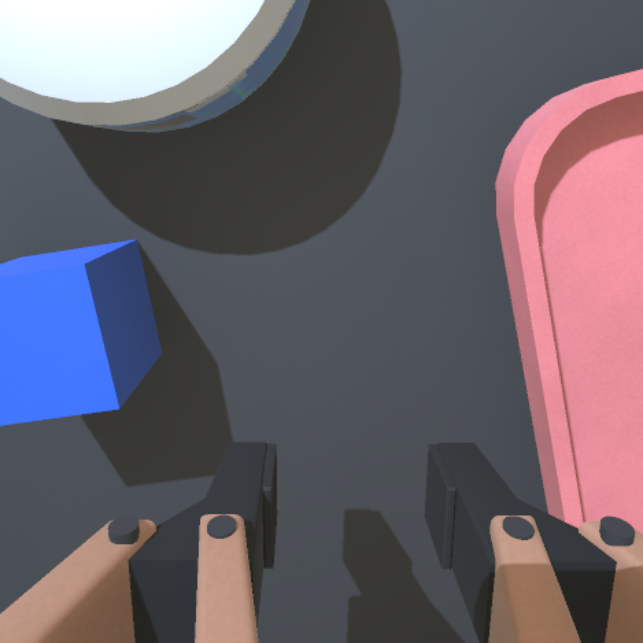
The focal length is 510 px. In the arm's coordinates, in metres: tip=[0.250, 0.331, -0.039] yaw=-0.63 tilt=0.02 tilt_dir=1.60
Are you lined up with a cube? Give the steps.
Cube: at (51, 333)
Going straight down, the gripper lands at: (340, 394)
Offset right in the picture ~ -0.064 m
Offset up in the picture ~ 0.030 m
Picture right, in the arm's axes = (cos(yaw), sin(yaw)) = (cos(-0.63), sin(-0.63)) = (0.808, -0.589)
Picture up, in the arm's axes = (-sin(yaw), cos(yaw)) = (0.589, 0.808)
Move = offset right * picture right + offset up * picture up = -0.064 * (0.808, -0.589) + 0.030 * (0.589, 0.808) = (-0.034, 0.062) m
Goal = tip + move = (0.250, 0.331) + (-0.034, 0.062) = (0.216, 0.393) m
Distance to move = sqrt((-0.034)**2 + 0.062**2) = 0.071 m
Lined up (within 0.02 m)? 0.071 >= 0.02, so no
